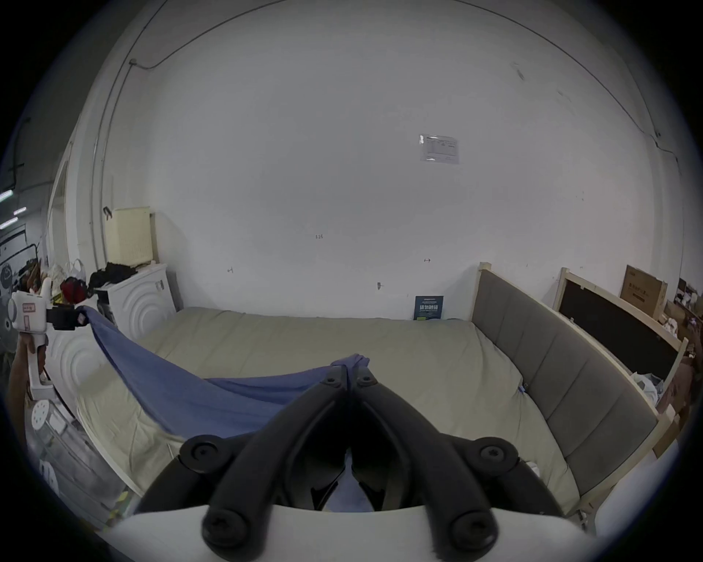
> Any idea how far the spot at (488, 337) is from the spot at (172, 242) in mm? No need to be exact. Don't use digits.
two thousand two hundred five millimetres
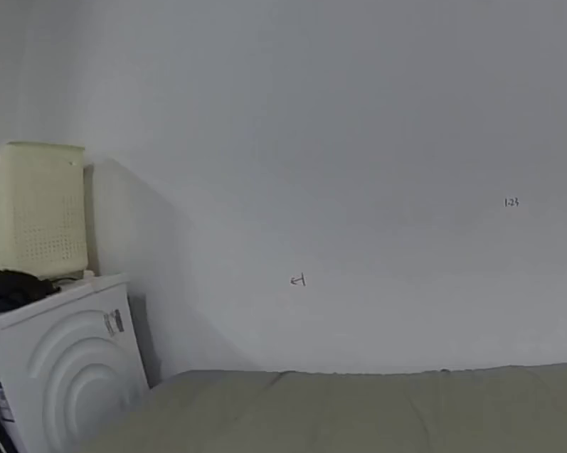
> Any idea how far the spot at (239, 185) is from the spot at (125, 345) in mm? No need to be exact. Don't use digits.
six hundred thirty-four millimetres
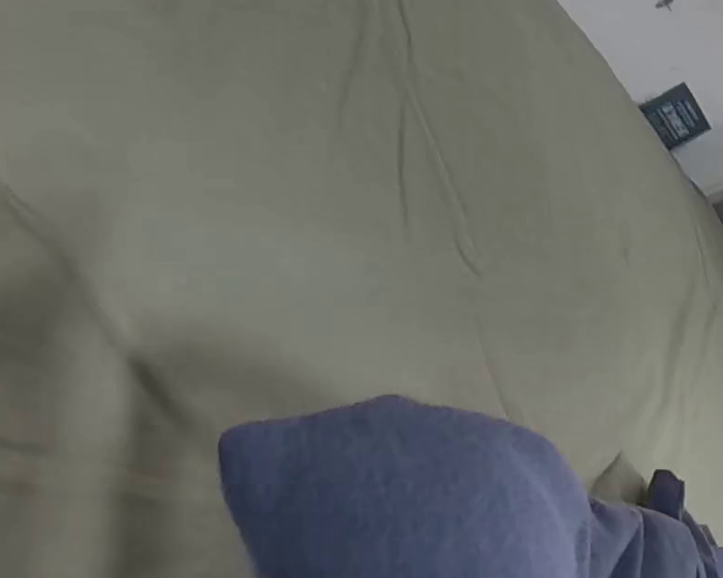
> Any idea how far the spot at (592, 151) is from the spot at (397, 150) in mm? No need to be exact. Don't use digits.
three hundred forty-five millimetres
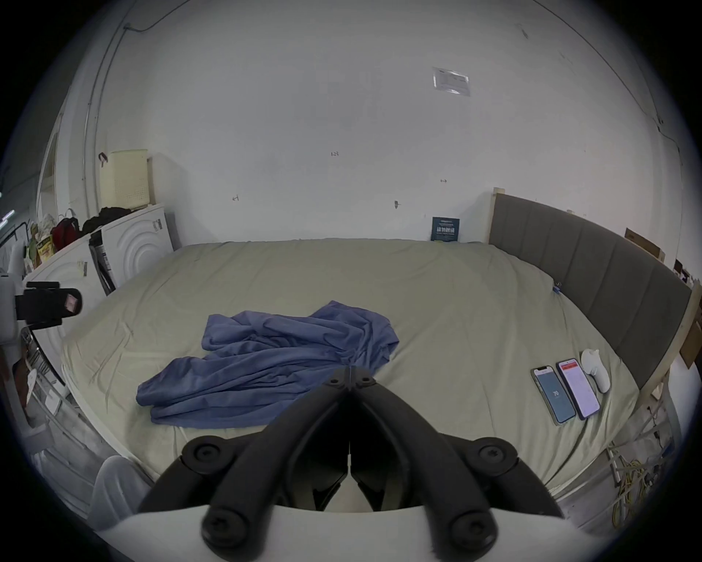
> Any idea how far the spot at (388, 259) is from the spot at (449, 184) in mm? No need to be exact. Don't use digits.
six hundred fifty-eight millimetres
